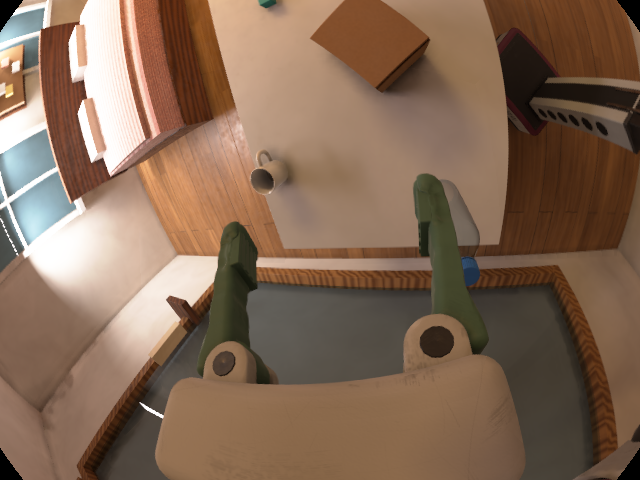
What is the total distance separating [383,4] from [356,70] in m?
0.131

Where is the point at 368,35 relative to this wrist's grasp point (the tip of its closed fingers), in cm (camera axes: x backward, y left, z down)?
(-11.6, -7.0, -30.3)

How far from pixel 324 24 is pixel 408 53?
0.143 metres

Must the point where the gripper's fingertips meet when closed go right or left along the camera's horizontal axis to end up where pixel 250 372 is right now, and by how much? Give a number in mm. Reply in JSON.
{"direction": "left", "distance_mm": 26}

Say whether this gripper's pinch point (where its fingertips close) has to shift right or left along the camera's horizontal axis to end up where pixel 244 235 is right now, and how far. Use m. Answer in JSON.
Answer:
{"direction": "left", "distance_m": 0.051}

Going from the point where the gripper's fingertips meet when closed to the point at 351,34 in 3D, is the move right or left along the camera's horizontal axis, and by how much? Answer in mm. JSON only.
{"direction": "right", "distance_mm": 44}

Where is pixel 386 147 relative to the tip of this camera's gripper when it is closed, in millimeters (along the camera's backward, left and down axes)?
(-320, -138, -186)

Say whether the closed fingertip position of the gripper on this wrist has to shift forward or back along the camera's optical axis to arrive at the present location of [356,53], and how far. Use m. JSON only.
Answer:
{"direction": "forward", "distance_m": 0.140}

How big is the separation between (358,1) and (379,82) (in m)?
0.152

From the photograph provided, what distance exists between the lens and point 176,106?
109.7 centimetres

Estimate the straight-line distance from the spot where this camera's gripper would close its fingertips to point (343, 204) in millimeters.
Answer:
443

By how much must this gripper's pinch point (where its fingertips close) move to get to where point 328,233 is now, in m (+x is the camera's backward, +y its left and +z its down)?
(-0.497, -0.018, -0.004)

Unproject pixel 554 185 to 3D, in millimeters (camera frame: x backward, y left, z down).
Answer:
(-887, -1495, -347)

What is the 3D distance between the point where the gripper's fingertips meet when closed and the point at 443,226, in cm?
6.8

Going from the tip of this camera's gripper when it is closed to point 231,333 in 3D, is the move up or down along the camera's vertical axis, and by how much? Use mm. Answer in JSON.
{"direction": "down", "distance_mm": 49}

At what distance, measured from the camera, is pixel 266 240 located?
194.6 cm

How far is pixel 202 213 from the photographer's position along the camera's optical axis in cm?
204.8

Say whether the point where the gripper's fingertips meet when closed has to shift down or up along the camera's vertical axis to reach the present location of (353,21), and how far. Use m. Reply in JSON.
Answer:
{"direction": "up", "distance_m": 0.329}

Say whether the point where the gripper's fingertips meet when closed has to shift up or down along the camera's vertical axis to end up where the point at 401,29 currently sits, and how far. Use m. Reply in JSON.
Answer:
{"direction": "up", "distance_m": 0.306}

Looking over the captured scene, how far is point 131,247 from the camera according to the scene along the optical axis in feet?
6.712
